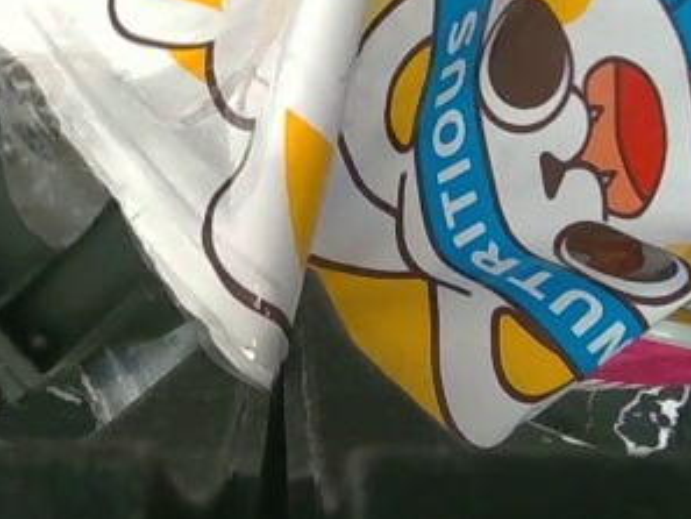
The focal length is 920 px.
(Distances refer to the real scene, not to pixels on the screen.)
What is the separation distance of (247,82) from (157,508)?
88 millimetres

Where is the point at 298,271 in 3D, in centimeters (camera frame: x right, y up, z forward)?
(-0.6, -0.1, 11.0)

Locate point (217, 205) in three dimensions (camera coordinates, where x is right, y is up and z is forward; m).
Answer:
(-0.016, 0.007, 0.110)

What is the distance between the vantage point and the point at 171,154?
116 mm

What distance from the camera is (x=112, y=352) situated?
0.233 m

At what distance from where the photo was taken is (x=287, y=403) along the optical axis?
93 mm

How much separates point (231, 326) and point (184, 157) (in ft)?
0.082

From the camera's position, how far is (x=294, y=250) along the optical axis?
10.9 centimetres

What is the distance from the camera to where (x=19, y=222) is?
22.3 centimetres

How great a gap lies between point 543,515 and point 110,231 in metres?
0.208

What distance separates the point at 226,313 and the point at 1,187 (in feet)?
0.456

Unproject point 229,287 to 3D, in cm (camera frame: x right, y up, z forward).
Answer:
(-1.3, -0.3, 10.5)

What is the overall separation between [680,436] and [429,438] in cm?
38.5

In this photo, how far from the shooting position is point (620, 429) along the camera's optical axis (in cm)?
44.3

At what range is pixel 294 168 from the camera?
109 mm

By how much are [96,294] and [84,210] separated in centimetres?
2.1

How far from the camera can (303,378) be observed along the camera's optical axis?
9.9cm

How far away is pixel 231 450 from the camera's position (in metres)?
0.078
